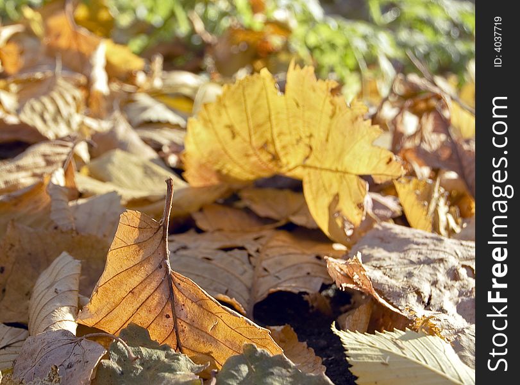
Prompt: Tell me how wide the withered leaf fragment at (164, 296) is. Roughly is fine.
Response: 69 millimetres

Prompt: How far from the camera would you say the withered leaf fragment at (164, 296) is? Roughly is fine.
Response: 320 millimetres

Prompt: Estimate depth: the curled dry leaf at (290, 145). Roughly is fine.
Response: 409 millimetres

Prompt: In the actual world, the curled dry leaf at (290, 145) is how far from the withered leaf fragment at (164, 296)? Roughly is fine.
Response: 116 millimetres

